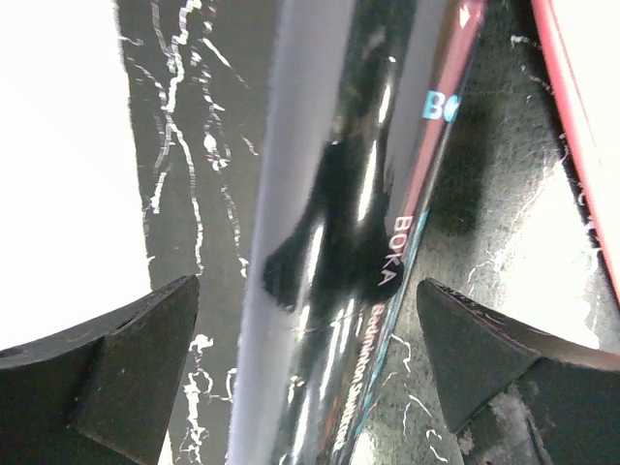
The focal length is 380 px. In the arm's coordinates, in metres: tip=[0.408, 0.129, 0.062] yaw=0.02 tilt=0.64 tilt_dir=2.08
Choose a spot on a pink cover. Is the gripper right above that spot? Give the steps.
Pink cover: pixel (575, 29)
Going straight down, the gripper lands at: (339, 245)
Error right in the image ≈ 0.083 m
Error up in the image ≈ 0.092 m
Image right, in the arm's axes = (cos(yaw), sin(yaw)) = (cos(0.02), sin(0.02)) = (1.000, 0.020)
Image up, in the arm's axes = (-sin(yaw), cos(yaw)) = (-0.020, 1.000)
Move = error right · image right + error up · image up = 0.083 · (1.000, 0.020) + 0.092 · (-0.020, 1.000) = (0.081, 0.094) m
New position = tip + move = (0.408, 0.129) + (0.081, 0.094) = (0.489, 0.223) m
Length of the move = √(0.081² + 0.094²) = 0.124 m
Lined up (within 0.02 m)? 0.124 ≥ 0.02, so no
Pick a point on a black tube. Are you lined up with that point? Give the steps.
Black tube: pixel (354, 154)
Going straight down, the gripper lands at: (339, 245)
Error right in the image ≈ 0.025 m
Error up in the image ≈ 0.056 m
Image right, in the arm's axes = (cos(yaw), sin(yaw)) = (cos(0.02), sin(0.02)) = (1.000, 0.020)
Image up, in the arm's axes = (-sin(yaw), cos(yaw)) = (-0.020, 1.000)
Move = error right · image right + error up · image up = 0.025 · (1.000, 0.020) + 0.056 · (-0.020, 1.000) = (0.024, 0.057) m
New position = tip + move = (0.408, 0.129) + (0.024, 0.057) = (0.432, 0.186) m
Length of the move = √(0.024² + 0.057²) = 0.062 m
Lined up (within 0.02 m)? 0.062 ≥ 0.02, so no
